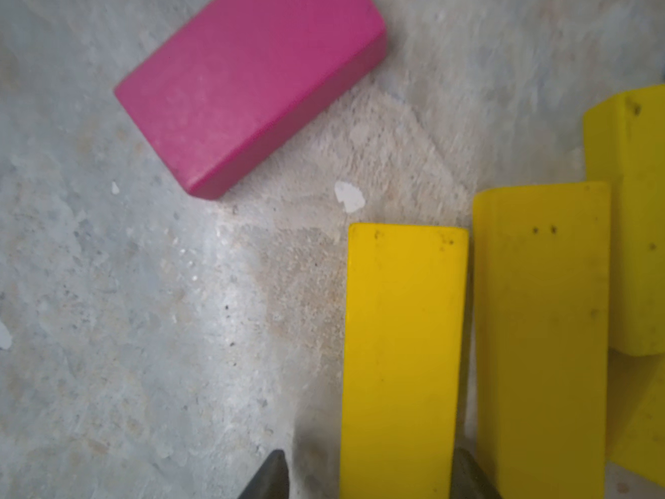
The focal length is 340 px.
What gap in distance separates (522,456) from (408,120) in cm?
8.8

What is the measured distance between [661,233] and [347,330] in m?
0.081

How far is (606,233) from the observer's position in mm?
76

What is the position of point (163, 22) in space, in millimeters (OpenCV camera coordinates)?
(-45, -58, 102)

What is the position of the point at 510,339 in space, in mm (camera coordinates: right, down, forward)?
(44, 21, 78)

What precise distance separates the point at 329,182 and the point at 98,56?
72 millimetres

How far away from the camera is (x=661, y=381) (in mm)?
77

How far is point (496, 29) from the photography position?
9.2cm

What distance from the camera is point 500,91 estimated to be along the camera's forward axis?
0.092 meters

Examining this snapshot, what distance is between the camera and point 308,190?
0.100 m

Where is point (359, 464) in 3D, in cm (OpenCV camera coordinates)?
(0.7, 5.1, 8.4)

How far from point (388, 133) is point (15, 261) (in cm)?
11.4

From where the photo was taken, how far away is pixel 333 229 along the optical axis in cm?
10.0

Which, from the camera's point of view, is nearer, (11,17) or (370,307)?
(370,307)

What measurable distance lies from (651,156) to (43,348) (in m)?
0.174

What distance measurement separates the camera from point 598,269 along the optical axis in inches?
2.97

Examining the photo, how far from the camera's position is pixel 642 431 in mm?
78

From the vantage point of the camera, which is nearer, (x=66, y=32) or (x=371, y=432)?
(x=371, y=432)

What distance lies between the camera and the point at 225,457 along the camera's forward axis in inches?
4.17

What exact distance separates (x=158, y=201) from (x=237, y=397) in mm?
58

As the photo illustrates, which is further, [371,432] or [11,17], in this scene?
[11,17]
